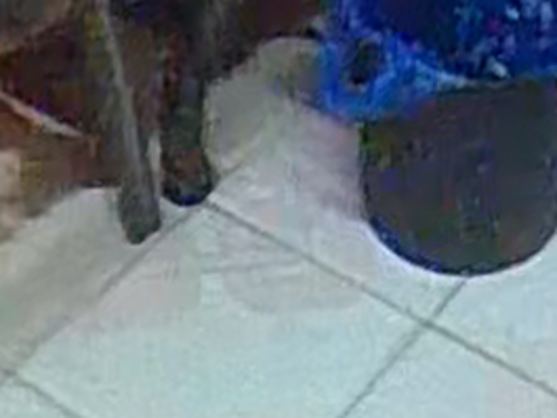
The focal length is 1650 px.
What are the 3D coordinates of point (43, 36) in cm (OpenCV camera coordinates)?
(-25.2, -18.5, 181.5)

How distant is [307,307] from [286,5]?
1.126 ft

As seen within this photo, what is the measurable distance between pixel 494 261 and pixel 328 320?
0.182m

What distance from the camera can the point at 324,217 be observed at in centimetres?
169.1

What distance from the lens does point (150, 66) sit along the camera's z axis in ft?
5.931

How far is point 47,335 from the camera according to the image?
5.433 ft

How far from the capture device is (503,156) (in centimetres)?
164.1

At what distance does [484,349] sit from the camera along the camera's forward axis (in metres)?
1.620

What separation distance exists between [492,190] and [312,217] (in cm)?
18.7

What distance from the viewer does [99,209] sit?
5.743 feet

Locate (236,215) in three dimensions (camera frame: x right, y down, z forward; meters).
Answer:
(-0.043, 0.007, 1.714)

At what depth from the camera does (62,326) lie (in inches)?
65.72

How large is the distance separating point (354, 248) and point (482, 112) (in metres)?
0.190

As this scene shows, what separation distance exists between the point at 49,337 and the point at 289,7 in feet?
1.431

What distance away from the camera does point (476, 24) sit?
1616mm

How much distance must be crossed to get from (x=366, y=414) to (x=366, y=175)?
25.0cm

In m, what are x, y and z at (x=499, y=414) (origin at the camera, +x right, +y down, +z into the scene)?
(0.210, 0.196, 1.559)

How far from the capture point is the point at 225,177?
1733 mm
